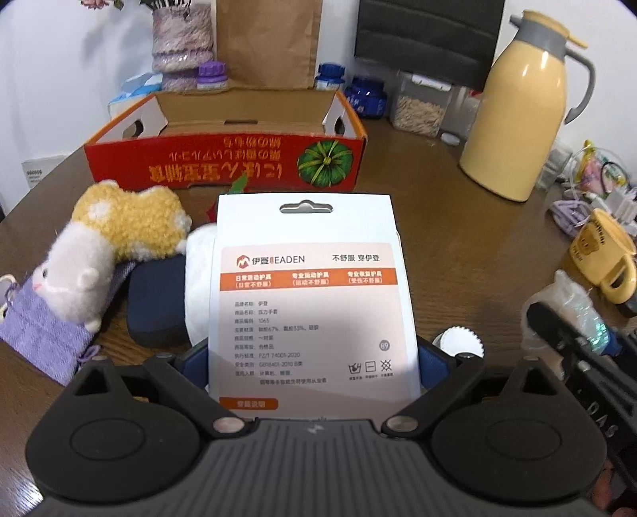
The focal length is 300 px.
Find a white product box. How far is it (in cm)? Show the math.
Position in the image: (311, 294)
Endpoints: (210, 308), (412, 308)
Apparent span = 412 - 210 = 202 px
Physical span ~ 9.0 cm
Depth = focal length * physical span / apparent span = 300 * 9.0 / 202 = 13.4 cm
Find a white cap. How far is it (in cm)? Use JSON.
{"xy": [462, 341], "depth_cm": 19.1}
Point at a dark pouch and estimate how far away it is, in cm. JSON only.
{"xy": [159, 302], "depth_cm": 17.7}
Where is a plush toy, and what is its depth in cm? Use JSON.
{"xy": [119, 235], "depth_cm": 17.9}
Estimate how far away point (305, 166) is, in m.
0.30
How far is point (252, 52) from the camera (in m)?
0.46
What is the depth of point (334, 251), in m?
0.14
